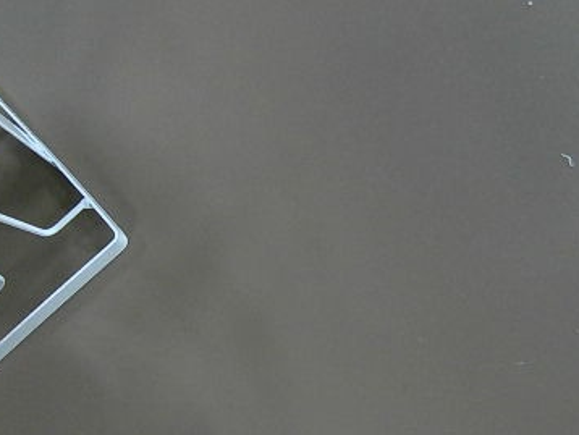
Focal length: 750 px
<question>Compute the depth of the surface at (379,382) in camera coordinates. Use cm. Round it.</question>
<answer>I'd say 36 cm.</answer>
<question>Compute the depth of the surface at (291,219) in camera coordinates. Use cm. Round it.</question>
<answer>I'd say 39 cm.</answer>
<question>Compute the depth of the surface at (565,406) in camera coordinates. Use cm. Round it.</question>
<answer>I'd say 35 cm.</answer>
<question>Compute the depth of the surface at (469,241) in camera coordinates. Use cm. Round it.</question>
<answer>I'd say 37 cm.</answer>
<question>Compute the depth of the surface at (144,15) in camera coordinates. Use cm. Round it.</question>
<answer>I'd say 43 cm.</answer>
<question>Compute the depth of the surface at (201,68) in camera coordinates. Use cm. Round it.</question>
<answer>I'd say 42 cm.</answer>
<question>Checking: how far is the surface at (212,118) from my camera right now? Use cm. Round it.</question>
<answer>About 41 cm.</answer>
